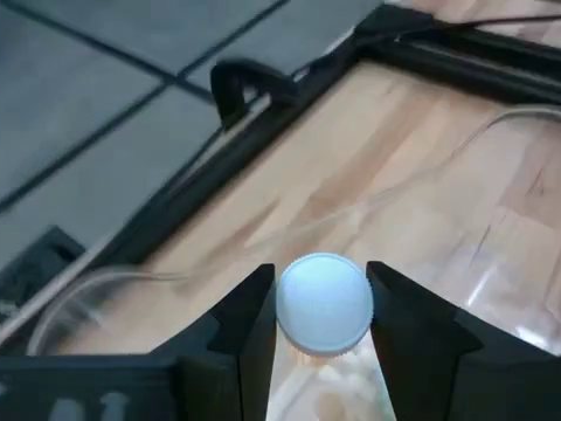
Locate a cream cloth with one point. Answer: This image doesn't seem to have a cream cloth in it.
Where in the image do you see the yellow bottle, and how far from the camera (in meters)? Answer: I don't see any yellow bottle in this image.
